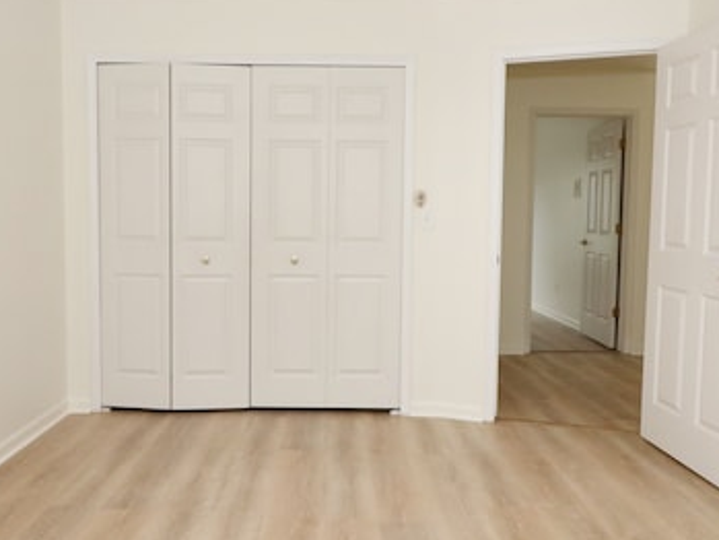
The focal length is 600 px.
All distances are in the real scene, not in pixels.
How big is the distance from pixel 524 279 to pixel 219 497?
3616 mm

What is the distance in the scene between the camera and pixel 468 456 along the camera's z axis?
305 centimetres

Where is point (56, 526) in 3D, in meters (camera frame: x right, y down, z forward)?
(-1.16, 0.98, 2.26)

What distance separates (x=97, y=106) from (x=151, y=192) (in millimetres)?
594

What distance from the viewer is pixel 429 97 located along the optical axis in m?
3.52

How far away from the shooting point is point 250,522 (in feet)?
7.63

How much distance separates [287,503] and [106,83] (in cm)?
257

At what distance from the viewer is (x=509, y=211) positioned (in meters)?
5.33

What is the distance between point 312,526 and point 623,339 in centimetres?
416

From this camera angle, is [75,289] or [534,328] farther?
[534,328]

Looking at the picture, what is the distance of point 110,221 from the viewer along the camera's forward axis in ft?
11.5

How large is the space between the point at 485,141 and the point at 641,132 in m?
2.63

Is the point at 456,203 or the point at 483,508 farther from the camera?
the point at 456,203

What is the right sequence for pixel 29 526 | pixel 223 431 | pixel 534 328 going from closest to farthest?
pixel 29 526, pixel 223 431, pixel 534 328

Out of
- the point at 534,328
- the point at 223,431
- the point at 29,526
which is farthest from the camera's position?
the point at 534,328

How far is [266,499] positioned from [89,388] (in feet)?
5.42

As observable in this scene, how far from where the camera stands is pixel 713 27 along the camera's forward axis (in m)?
2.71

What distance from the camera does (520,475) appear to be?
2842 millimetres

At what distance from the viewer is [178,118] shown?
3.47m

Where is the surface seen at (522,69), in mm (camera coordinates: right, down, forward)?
(1325, -1648, 4939)

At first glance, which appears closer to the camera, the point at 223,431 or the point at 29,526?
the point at 29,526

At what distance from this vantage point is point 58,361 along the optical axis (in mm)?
3469

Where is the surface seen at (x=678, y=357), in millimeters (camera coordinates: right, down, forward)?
(1544, 424, 2967)
